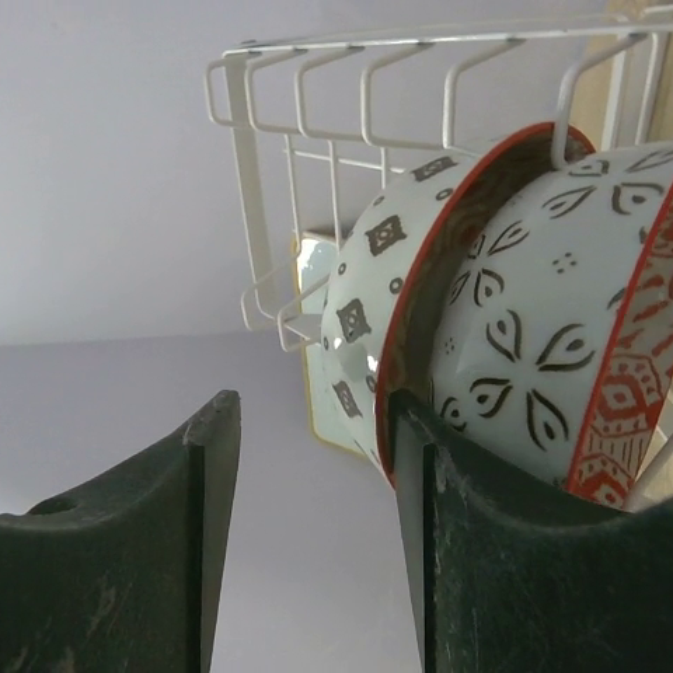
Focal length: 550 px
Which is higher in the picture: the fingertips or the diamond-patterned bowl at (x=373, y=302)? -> The diamond-patterned bowl at (x=373, y=302).
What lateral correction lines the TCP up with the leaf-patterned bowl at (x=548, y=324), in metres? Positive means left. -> -0.047
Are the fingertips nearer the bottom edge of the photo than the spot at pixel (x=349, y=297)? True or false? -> True.
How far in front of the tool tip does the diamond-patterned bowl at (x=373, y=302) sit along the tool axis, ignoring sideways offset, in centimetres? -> 0.9
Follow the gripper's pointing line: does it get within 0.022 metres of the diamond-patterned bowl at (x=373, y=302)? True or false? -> False.
